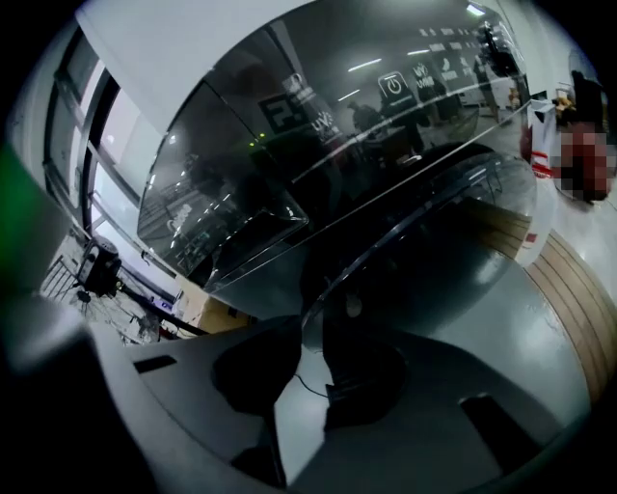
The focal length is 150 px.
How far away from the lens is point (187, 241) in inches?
4.62

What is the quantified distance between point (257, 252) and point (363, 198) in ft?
0.323

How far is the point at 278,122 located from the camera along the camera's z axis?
0.064 m

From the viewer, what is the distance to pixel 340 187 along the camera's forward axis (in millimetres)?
91

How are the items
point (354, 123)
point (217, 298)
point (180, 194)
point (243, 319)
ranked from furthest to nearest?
point (243, 319) → point (217, 298) → point (180, 194) → point (354, 123)

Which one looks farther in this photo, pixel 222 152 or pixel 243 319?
pixel 243 319

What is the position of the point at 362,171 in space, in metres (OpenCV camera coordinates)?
(0.032, -0.047, 0.083)

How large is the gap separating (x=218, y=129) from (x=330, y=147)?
2.64 inches

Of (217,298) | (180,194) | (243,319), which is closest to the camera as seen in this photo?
(180,194)

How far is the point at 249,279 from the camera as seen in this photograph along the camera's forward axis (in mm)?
156

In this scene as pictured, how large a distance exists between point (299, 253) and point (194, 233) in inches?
3.88

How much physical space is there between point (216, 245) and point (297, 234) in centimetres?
7.8

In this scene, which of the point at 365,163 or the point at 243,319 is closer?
the point at 365,163

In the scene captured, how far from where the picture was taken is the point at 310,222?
0.108 metres

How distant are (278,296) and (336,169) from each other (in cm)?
16.1

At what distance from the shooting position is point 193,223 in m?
0.104

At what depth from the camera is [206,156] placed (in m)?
0.072

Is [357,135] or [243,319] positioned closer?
[357,135]

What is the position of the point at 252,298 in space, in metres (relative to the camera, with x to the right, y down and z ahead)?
(-0.082, 0.072, 0.187)

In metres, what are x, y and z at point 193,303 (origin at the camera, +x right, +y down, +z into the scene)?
(-0.878, 0.423, 0.870)

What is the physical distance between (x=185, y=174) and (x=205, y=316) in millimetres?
1017

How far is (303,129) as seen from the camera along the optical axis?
2.65 inches

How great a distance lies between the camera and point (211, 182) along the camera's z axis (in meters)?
0.084
